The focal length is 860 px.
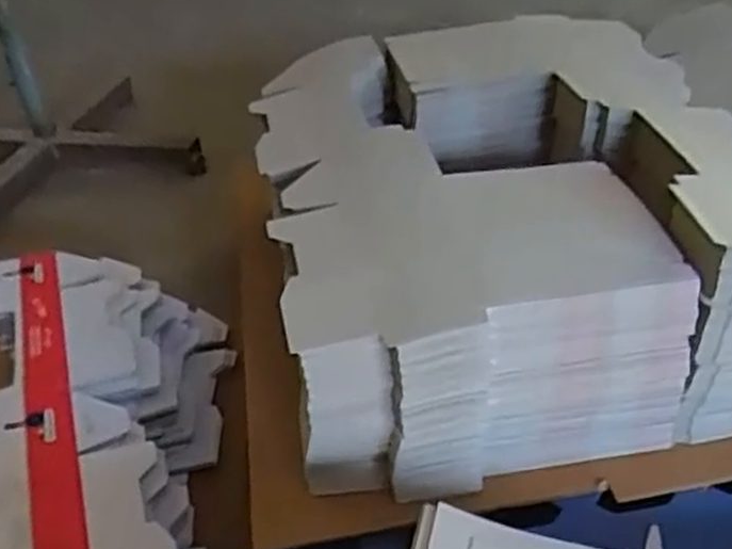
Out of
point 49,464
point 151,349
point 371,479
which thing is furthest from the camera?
point 151,349

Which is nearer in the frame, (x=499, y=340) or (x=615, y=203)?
(x=499, y=340)

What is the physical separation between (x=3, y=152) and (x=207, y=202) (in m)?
0.612

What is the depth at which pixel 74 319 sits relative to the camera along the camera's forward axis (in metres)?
1.154

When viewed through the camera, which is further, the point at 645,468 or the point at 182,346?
the point at 182,346

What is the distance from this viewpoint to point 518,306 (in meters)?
0.742

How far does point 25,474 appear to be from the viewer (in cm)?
92.4

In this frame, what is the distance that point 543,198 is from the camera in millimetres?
901

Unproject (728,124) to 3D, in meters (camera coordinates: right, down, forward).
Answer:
(0.422, -0.174, 0.985)

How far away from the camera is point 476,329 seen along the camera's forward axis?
72.6 centimetres

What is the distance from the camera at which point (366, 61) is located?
4.113 ft

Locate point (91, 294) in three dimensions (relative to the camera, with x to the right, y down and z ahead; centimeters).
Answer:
(-38.2, 3.0, 122.6)

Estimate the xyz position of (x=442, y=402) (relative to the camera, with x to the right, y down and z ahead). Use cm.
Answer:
(7.0, 11.6, 76.6)

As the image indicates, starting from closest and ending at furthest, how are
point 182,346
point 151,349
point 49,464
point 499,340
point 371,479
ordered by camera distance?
point 499,340, point 371,479, point 49,464, point 151,349, point 182,346

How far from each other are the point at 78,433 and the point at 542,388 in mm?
510

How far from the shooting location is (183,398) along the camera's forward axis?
3.670ft

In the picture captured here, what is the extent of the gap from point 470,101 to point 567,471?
0.514 metres

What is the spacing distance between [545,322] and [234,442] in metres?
0.528

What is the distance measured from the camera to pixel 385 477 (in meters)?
0.821

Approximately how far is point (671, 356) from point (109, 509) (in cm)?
57.6

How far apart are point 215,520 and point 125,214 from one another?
2.818 feet

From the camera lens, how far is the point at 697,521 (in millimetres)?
782

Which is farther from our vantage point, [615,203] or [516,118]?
[516,118]
